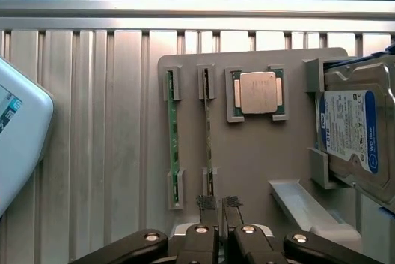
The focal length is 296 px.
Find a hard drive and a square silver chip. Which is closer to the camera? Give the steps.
Hard drive: at (352, 133), depth ≈ 23.6 cm
Square silver chip: at (257, 92), depth ≈ 30.7 cm
Comparison: 23.6 < 30.7
Closer to the camera: hard drive
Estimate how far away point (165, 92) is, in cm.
30.2
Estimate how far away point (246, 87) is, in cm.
30.8
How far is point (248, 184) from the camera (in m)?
0.32
